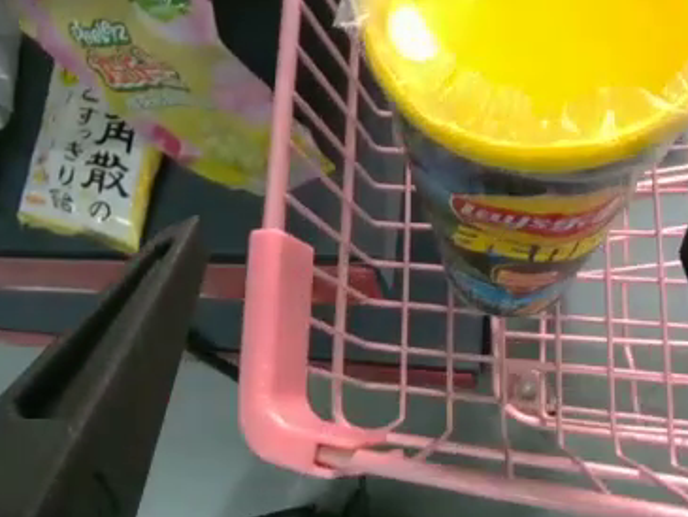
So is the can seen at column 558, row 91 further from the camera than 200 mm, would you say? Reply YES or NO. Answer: NO
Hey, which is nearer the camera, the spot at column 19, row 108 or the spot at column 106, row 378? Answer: The spot at column 106, row 378
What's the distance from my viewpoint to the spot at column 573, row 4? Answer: Approximately 106 mm
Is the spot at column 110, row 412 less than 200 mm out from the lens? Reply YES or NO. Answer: YES
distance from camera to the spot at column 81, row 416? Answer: Approximately 80 mm
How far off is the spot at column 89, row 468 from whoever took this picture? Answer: Approximately 79 mm
